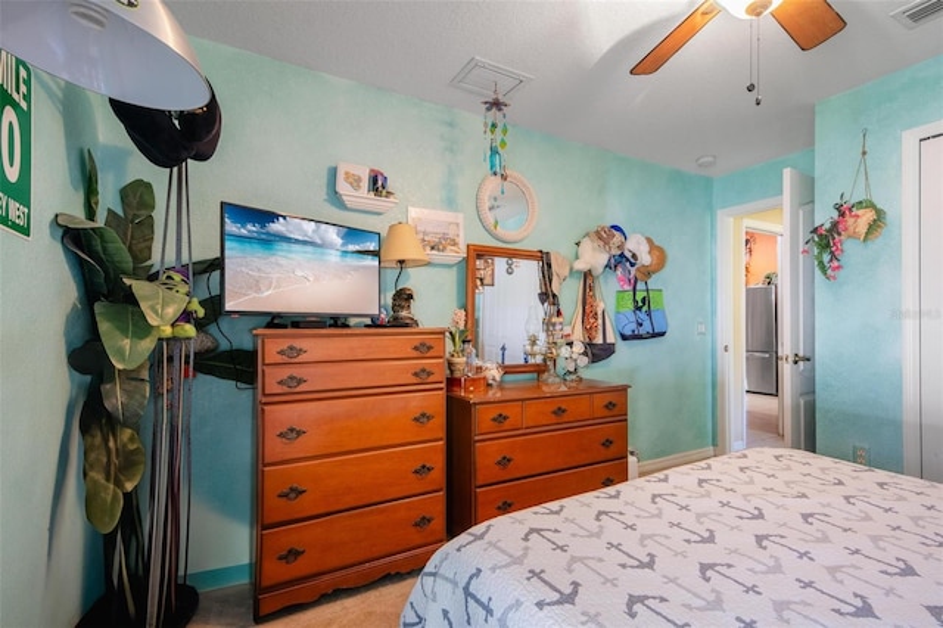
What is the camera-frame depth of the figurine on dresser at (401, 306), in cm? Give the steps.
Opposite edges: (403, 286), (403, 326)
Real size across the line of sight ≈ 21.5 cm
Apparent size = 326 - 286 = 40 px
Focal length ≈ 420 px
Depth = focal length × real size / apparent size = 420 × 21.5 / 40 = 225.8 cm
